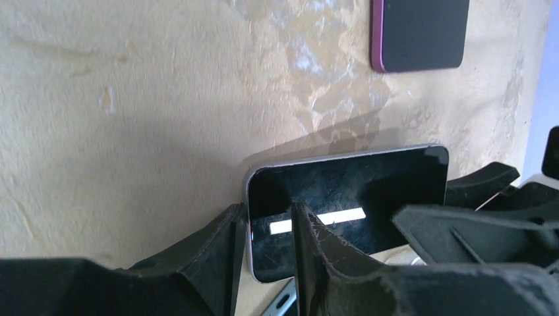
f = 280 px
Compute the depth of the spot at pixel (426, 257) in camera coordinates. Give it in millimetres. Around 172 mm
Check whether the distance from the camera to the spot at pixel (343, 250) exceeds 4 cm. Yep
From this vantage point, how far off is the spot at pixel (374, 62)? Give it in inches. Around 7.7 in
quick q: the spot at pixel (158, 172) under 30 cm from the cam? Yep
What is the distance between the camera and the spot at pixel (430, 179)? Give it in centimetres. Around 19.0 cm
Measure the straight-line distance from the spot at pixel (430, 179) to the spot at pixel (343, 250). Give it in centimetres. Around 13.5 cm
